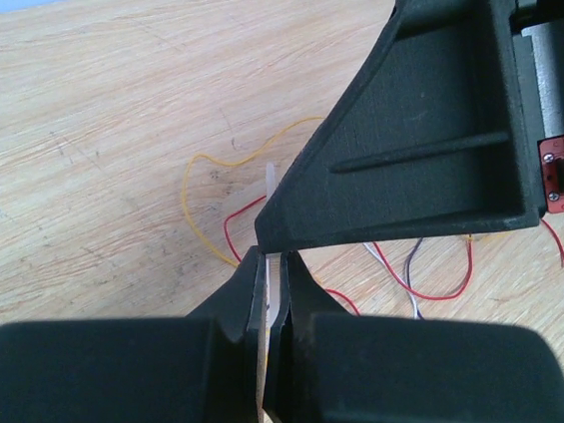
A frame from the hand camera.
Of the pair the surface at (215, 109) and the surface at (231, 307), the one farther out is the surface at (215, 109).
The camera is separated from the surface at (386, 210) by 117 millimeters.
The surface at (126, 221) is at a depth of 292 millimeters.
